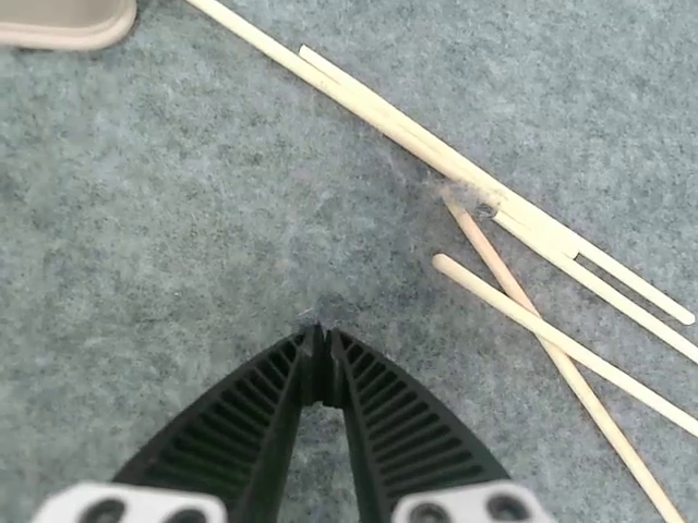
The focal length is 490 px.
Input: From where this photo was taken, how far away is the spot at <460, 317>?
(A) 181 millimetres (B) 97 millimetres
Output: A
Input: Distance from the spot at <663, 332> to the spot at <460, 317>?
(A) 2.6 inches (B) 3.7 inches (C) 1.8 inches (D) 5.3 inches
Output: B
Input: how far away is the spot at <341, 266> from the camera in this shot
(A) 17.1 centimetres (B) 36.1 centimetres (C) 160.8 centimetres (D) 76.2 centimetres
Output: A
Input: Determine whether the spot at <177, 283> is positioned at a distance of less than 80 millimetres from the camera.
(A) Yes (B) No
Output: B
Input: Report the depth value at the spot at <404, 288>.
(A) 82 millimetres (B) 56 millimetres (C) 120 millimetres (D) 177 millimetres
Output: D
